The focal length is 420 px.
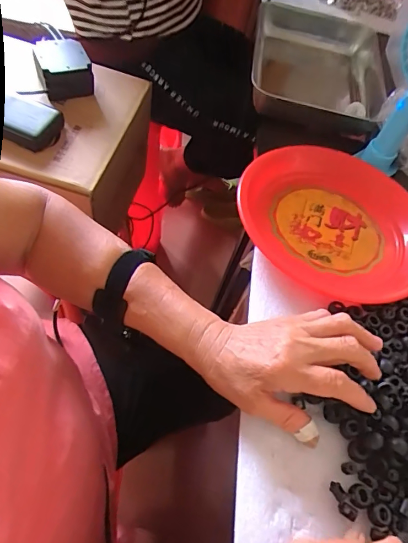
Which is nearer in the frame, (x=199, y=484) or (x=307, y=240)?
(x=307, y=240)

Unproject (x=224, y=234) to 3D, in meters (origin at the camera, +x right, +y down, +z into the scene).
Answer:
(0.071, -0.125, 1.418)

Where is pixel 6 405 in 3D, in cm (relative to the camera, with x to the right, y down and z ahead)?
(-13.4, 9.1, 28.2)

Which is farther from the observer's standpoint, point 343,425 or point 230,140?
point 230,140

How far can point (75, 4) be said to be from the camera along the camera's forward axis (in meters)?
0.76

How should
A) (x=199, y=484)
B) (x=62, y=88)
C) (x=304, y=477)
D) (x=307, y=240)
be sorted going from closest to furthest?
1. (x=304, y=477)
2. (x=307, y=240)
3. (x=62, y=88)
4. (x=199, y=484)

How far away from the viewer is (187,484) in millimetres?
995

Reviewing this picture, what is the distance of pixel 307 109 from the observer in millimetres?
560

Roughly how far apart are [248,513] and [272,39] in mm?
694

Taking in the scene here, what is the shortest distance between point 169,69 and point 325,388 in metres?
0.70

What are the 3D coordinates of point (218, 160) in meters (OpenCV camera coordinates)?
(0.033, -0.261, 0.977)

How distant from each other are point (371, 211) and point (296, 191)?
98mm

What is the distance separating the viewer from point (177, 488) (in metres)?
0.98

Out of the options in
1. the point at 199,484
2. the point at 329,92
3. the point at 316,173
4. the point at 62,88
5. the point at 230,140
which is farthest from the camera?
the point at 199,484

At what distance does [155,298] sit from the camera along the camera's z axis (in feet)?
1.26

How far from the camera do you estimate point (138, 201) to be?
108.5 cm

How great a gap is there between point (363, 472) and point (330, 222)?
272 mm

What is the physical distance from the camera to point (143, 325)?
38.6cm

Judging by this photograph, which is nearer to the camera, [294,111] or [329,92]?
[294,111]

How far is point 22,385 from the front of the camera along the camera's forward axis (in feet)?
0.97

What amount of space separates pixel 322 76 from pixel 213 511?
3.157 ft

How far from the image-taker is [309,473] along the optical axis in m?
0.35

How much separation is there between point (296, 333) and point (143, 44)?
669 millimetres
